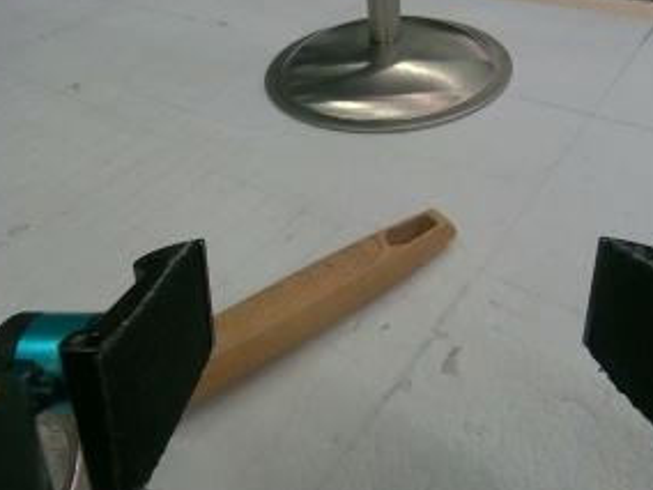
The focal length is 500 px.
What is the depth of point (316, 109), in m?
0.271
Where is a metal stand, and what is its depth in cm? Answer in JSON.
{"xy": [389, 72], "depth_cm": 27.9}
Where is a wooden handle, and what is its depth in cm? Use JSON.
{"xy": [267, 323], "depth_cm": 15.6}
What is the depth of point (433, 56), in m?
0.287
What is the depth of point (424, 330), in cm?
16.5
